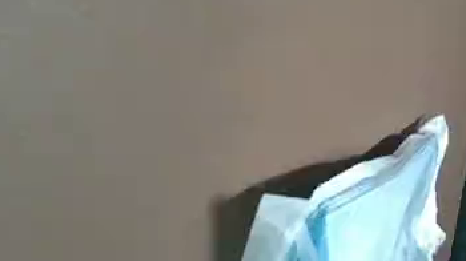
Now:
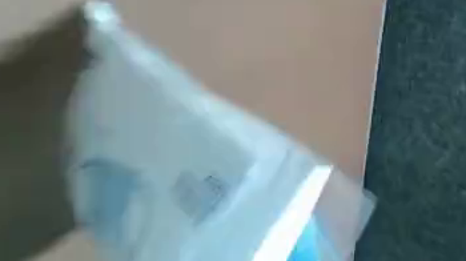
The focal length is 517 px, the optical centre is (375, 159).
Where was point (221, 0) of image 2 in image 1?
[416, 23]
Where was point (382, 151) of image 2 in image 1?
out of view
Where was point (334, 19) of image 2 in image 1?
out of view
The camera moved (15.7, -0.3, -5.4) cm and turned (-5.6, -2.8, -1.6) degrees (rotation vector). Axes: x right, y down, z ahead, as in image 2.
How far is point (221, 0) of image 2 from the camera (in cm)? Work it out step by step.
Same point in image 1: (416, 23)
Lens distortion: small
With the camera's turn undone = (416, 23) rotated by (5.6, 2.8, 1.6) degrees = (448, -32)
Parallax in x = 448 - 221 = 227 px
Pixels from centre = 448 - 375 = 73 px
Depth = (focal length × move right - pixels from centre × move ahead) / parallax = (517 × 15.7 - 73 × (-5.4)) / 227 = (8116.9 - (-394.2)) / 227 = 8511.1 / 227 = 37.5 cm
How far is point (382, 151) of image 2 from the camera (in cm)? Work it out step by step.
Same point in image 1: out of view, so can't triangulate
Depth by eye ≈ 74.0 cm
